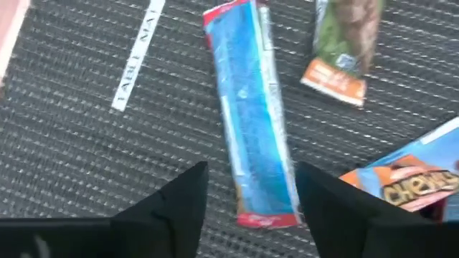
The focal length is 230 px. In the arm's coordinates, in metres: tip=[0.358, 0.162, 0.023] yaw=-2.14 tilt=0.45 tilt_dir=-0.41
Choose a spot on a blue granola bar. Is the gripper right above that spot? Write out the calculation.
Blue granola bar: at (250, 114)
Where the gripper would land: (252, 165)
Offset right in the picture ~ -0.001 m
Offset up in the picture ~ 0.031 m
Picture right, in the arm's axes = (cos(yaw), sin(yaw)) = (cos(-2.14), sin(-2.14)) = (-0.539, -0.842)
Picture up, in the arm's axes = (-sin(yaw), cos(yaw)) = (0.842, -0.539)
Move = offset right * picture right + offset up * picture up = -0.001 * (-0.539, -0.842) + 0.031 * (0.842, -0.539) = (0.027, -0.016) m
Goal = tip + move = (0.358, 0.162) + (0.027, -0.016) = (0.385, 0.146) m
Length of the move = sqrt(0.027**2 + (-0.016)**2) = 0.031 m
Lined up (within 0.02 m)? 0.031 >= 0.02, so no
